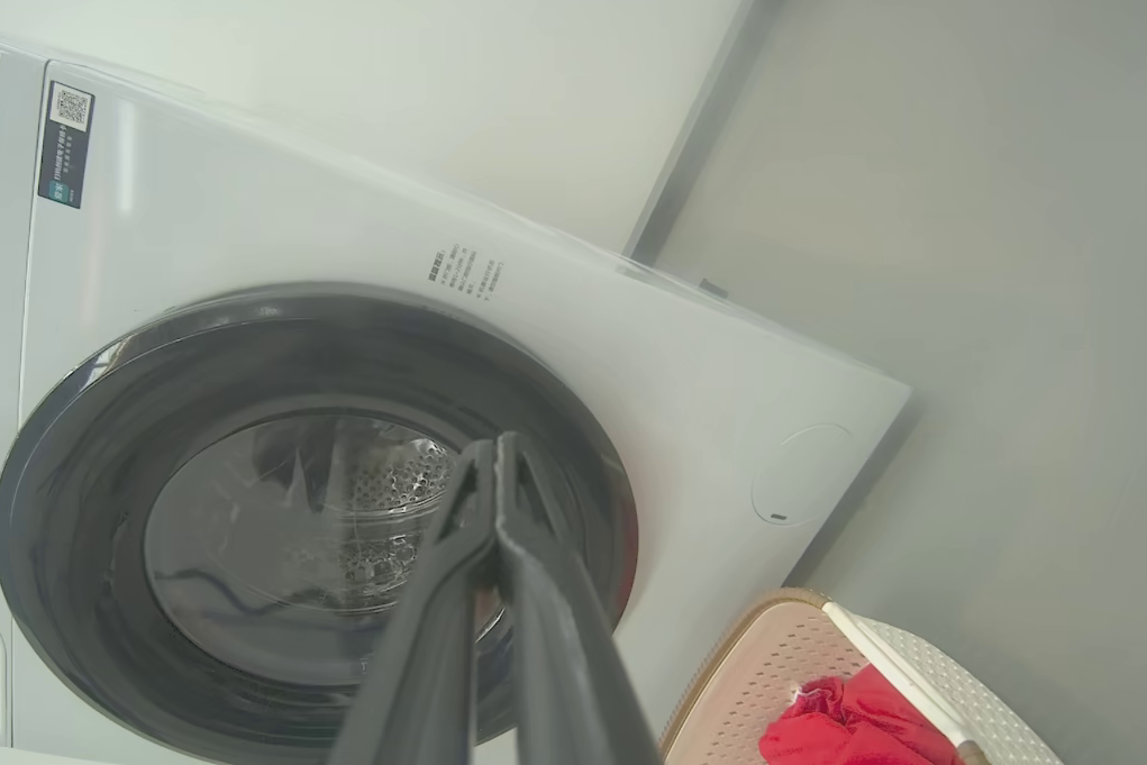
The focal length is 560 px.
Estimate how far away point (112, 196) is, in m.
0.333
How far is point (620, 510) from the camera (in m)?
0.439
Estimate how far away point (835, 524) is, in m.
0.574
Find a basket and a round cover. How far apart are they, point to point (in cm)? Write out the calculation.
Basket: pixel (762, 674), depth ~ 48.6 cm
Round cover: pixel (801, 474), depth ~ 53.1 cm
Offset across the image ~ 18.1 cm
Depth offset = 53.1 - 48.6 = 4.5 cm
Straight-line distance = sqrt(offset across the image**2 + depth offset**2) = sqrt(18.1**2 + 4.5**2) = 18.7 cm
